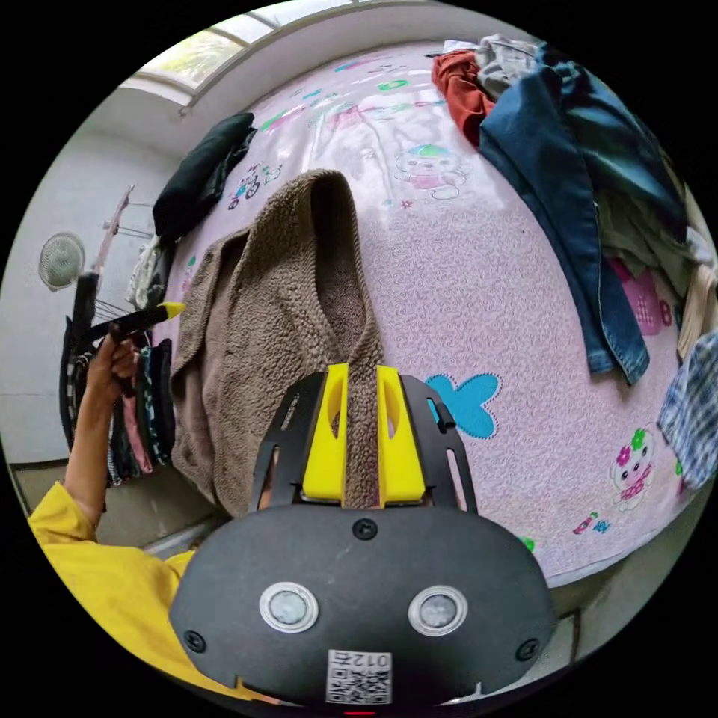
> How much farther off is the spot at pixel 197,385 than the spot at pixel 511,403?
0.19 metres.
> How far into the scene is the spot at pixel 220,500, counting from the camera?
0.32 metres.
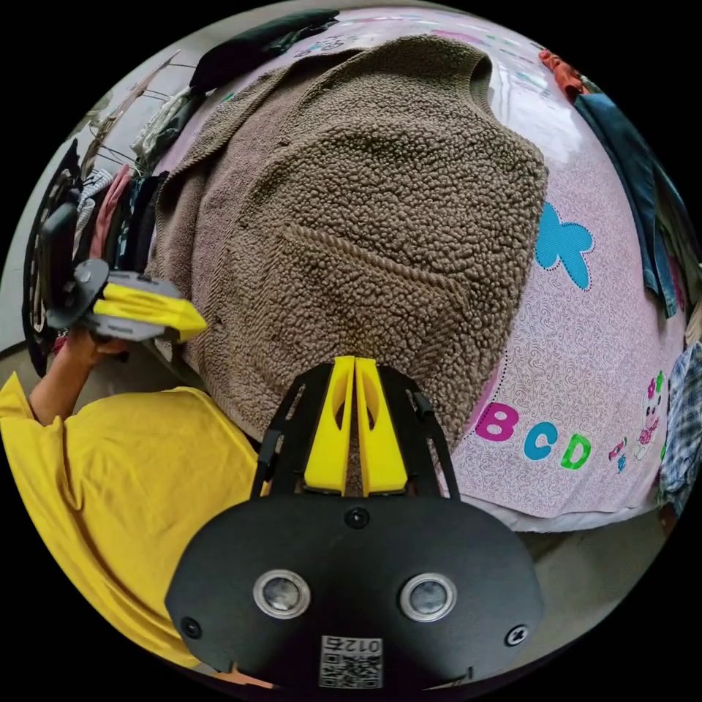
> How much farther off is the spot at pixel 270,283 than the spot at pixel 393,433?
0.07 metres.
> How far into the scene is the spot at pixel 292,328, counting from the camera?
0.15 metres.
